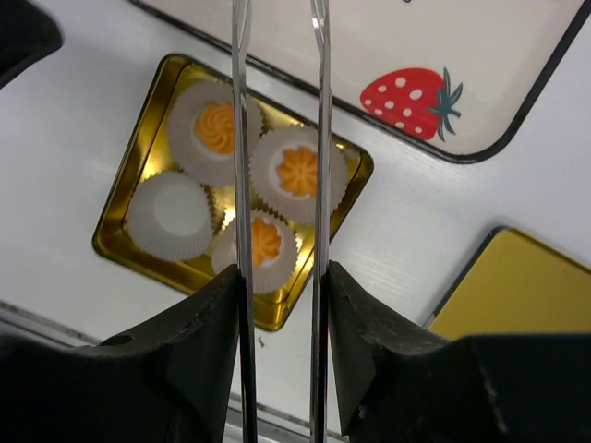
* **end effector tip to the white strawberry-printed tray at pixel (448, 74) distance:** 0.24 m
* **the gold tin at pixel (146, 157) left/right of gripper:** Left
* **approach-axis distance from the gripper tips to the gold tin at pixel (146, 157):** 0.14 m
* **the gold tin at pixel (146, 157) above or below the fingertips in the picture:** Above
